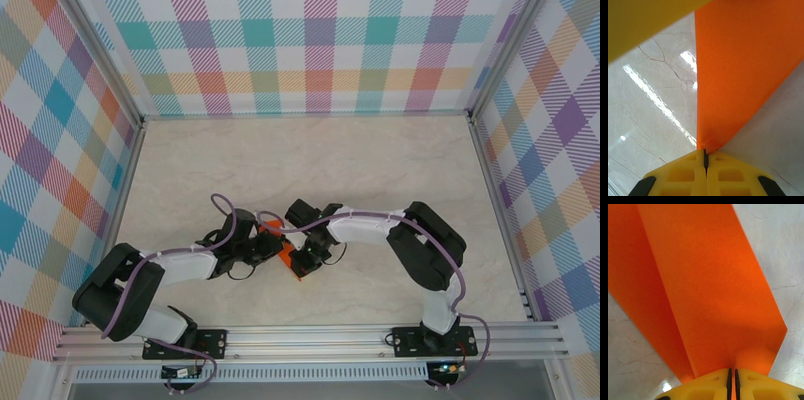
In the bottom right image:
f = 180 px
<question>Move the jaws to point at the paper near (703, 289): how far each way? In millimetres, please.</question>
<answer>left by 16 mm / up by 41 mm</answer>
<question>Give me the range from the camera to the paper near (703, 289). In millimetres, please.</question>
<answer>~98 mm</answer>
